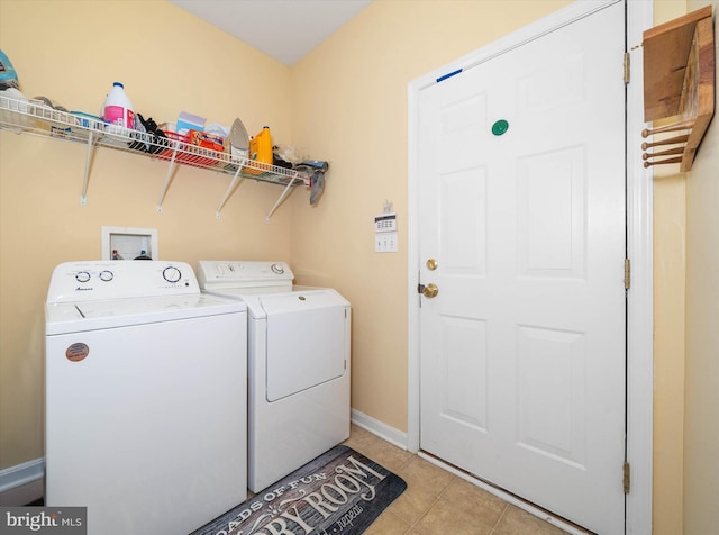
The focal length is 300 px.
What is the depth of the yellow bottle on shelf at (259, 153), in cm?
194.2
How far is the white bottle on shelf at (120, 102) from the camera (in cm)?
144.1
